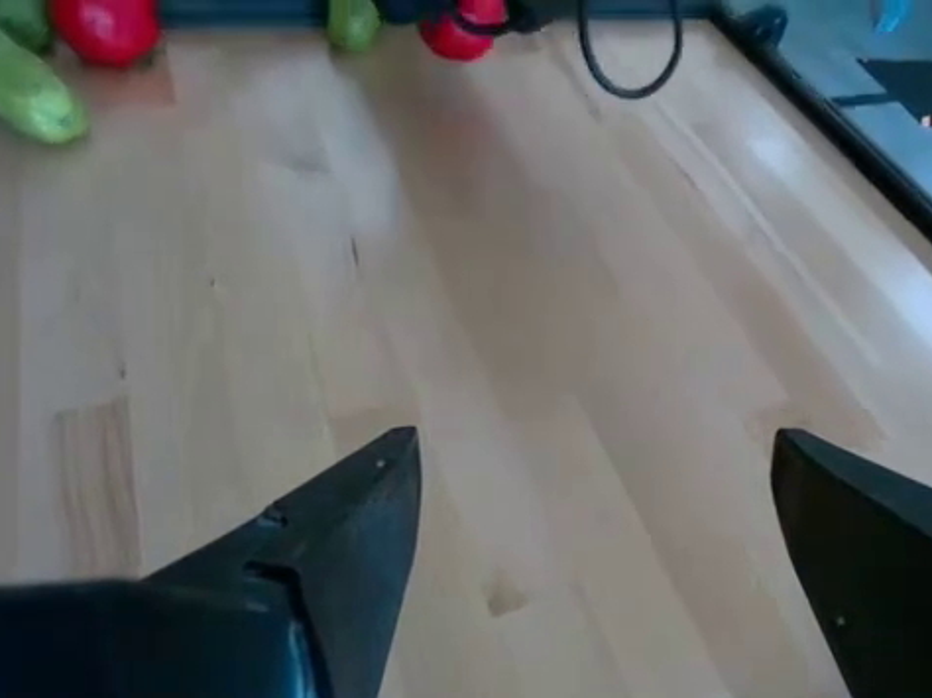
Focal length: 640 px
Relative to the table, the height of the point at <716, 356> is 0.00 metres.
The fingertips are 0.22 metres off the table.
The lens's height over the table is 0.32 metres.
